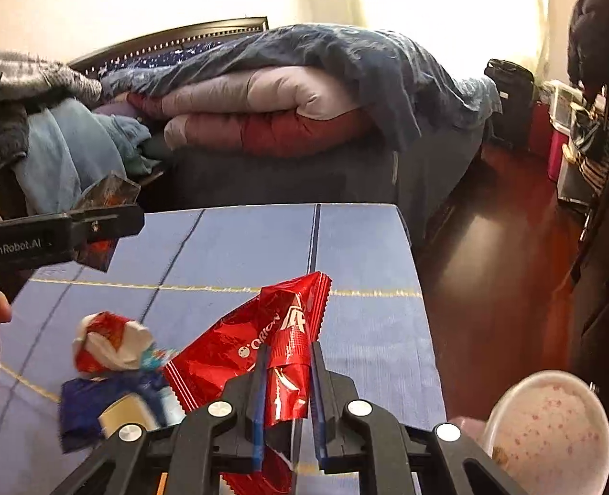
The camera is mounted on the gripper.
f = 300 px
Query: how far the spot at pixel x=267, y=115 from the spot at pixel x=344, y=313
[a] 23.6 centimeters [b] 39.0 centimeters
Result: [b]
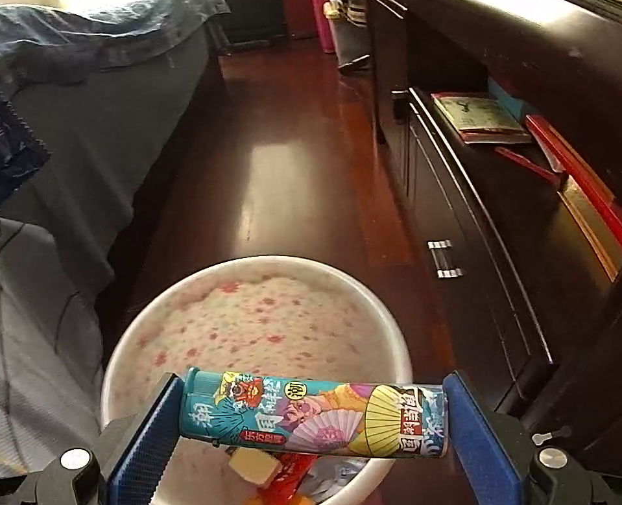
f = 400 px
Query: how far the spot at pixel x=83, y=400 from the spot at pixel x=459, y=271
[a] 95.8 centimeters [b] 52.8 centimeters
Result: [b]
